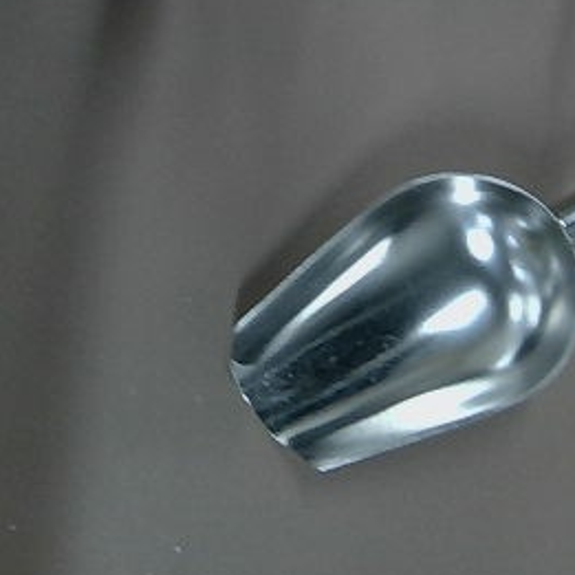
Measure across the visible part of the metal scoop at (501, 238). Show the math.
True size: about 8.1 cm
Edge pixels: (459, 174), (574, 347)
Size in the image = sqrt((574 - 459)^2 + (347 - 174)^2) = 208 px
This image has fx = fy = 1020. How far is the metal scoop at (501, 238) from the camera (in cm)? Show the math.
Depth = focal length * true size / size in the image = 1020 * 8.1 / 208 = 39.7 cm
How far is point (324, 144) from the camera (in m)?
0.440
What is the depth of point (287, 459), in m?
0.435
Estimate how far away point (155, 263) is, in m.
0.434
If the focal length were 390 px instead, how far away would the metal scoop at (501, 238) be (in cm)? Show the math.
Depth = focal length * true size / size in the image = 390 * 8.1 / 208 = 15.2 cm
